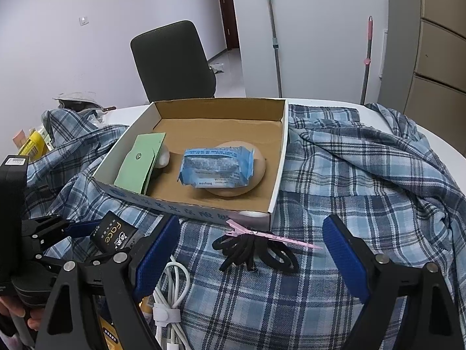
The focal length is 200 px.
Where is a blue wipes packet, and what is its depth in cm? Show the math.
Position in the image: (205, 167)
Opposite edges: (180, 167), (253, 167)
Size in pixels = 253 - 180 = 73 px
Real size ≈ 7.4 cm
Distance from the camera = focal length * real size / size in pixels = 200 * 7.4 / 73 = 20.3 cm
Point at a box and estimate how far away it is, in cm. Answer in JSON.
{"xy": [192, 123], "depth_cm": 33.3}
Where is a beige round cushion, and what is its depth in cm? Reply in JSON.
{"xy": [260, 173], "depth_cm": 22.6}
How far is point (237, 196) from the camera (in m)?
0.225
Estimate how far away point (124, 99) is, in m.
1.716
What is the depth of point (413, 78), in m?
0.593
